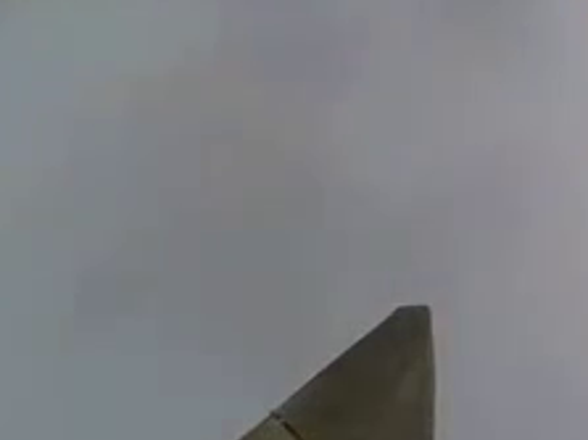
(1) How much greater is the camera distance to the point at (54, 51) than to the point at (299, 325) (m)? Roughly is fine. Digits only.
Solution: 0.22
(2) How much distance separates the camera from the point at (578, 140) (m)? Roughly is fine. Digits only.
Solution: 0.40
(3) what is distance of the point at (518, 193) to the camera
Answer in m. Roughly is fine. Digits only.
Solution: 0.37
